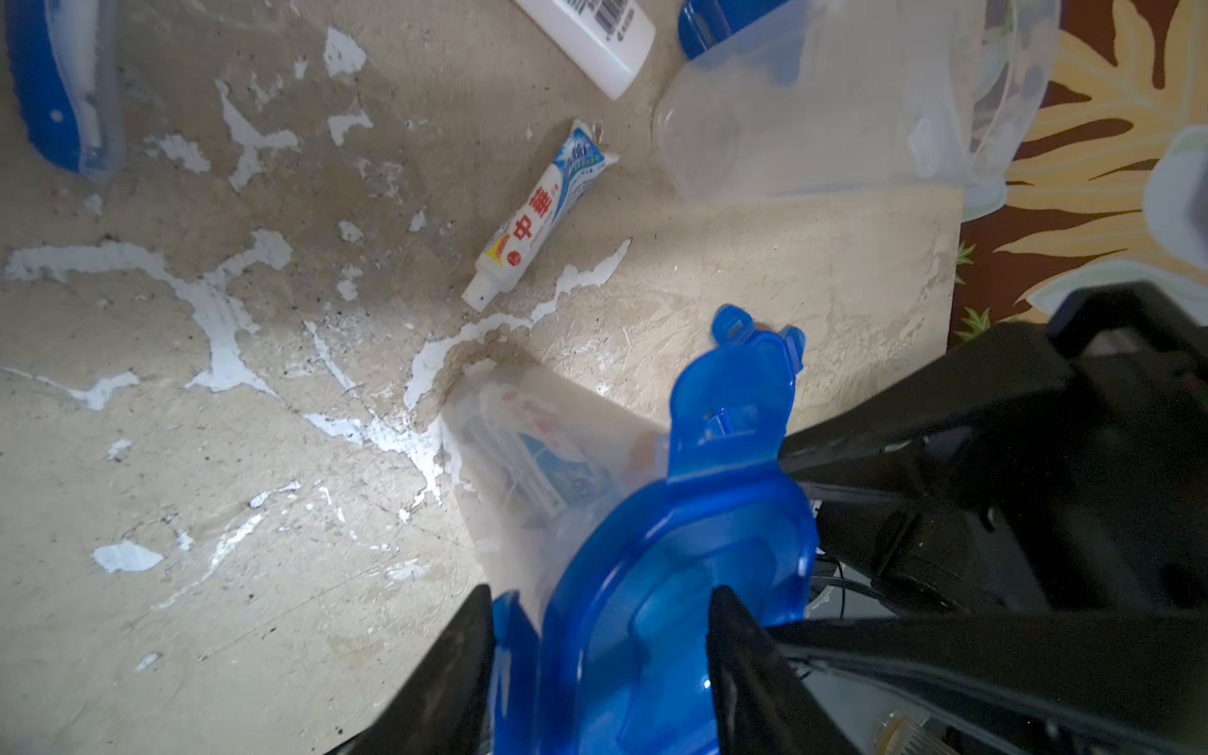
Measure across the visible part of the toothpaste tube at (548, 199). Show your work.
Actual span ≈ 9.2 cm
Endpoints: (466, 301), (595, 142)
Span in the image = sqrt((595 - 466)^2 + (301 - 142)^2) = 205 px
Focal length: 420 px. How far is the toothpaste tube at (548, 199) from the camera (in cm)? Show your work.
Distance from the camera = focal length * actual span / span in the image = 420 * 9.2 / 205 = 18.8 cm
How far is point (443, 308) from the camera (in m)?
0.195
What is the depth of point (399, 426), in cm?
19.5
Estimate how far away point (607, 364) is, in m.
0.247
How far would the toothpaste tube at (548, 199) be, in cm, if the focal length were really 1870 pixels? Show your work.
Distance from the camera = focal length * actual span / span in the image = 1870 * 9.2 / 205 = 83.9 cm
